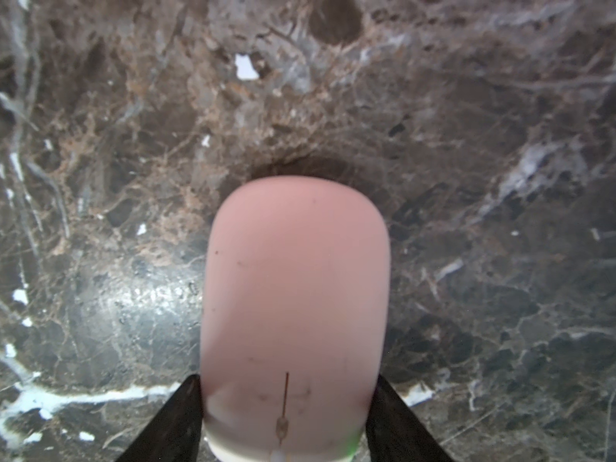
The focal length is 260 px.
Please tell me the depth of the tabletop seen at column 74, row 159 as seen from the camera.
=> 0.079 metres.
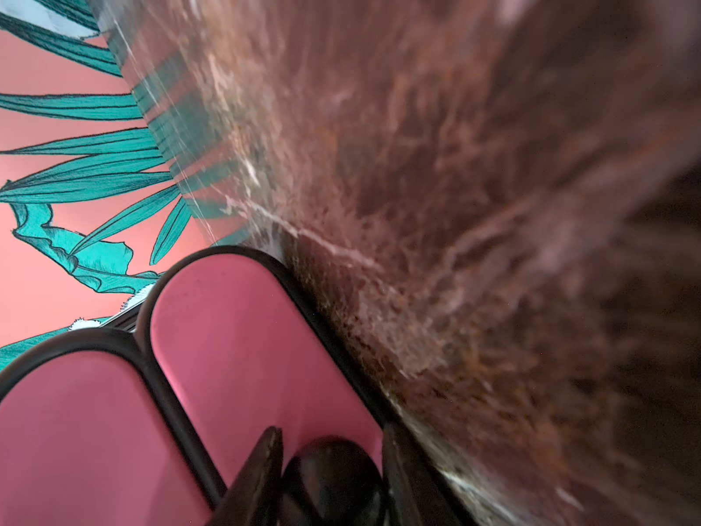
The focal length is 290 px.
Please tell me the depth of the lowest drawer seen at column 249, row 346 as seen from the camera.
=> 0.104 metres.
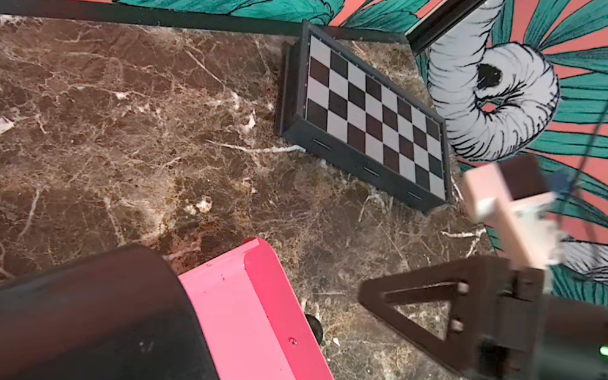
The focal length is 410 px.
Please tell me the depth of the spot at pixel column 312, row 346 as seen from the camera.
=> 0.309 metres.
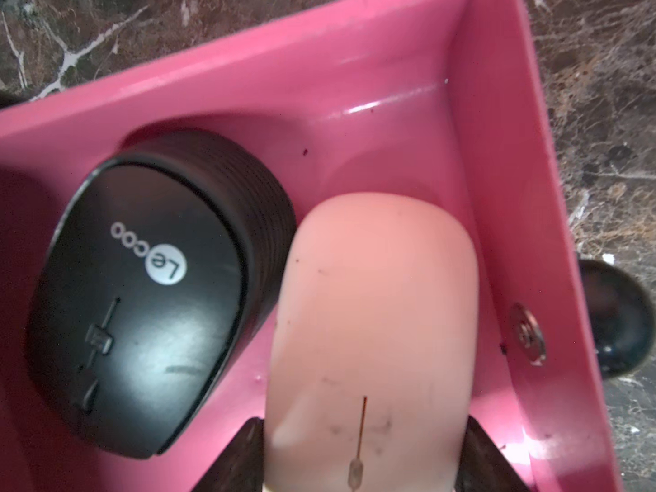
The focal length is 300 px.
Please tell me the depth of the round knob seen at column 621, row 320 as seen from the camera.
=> 0.066 metres.
